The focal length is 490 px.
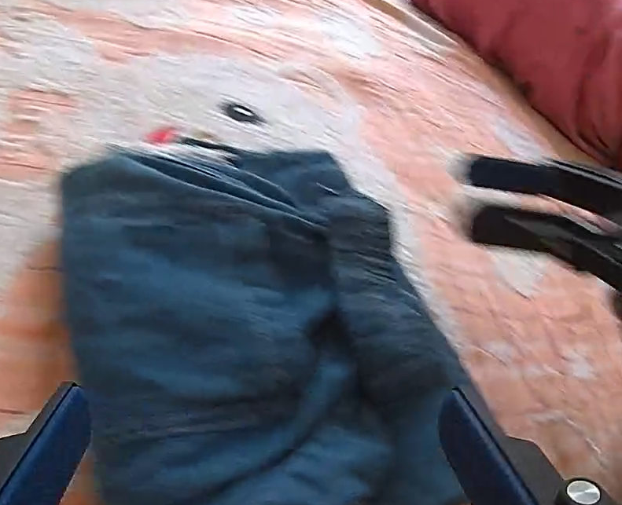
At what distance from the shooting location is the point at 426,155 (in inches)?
17.52

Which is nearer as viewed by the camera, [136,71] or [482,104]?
[136,71]

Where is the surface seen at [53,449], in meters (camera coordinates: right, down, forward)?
(-0.052, 0.041, 0.083)

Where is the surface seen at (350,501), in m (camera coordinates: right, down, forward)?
(0.015, 0.082, 0.145)

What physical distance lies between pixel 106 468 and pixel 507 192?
0.240 meters

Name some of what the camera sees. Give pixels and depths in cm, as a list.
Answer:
- red bolster (584, 43): 61.4 cm
- blue denim pants (239, 349): 16.2 cm

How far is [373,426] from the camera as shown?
0.559ft

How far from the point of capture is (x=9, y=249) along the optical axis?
0.205 m

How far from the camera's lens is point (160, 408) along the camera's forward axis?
0.143 meters

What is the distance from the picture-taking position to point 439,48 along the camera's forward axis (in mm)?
703

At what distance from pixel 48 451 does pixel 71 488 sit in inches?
3.39

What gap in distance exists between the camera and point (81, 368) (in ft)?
0.494

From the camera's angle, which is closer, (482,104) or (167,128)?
(167,128)

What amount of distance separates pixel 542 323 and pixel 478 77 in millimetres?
505

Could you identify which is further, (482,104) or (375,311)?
(482,104)

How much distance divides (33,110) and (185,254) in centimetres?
19.4

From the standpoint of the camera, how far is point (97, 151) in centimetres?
27.7

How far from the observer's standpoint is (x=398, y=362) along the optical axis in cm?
17.7
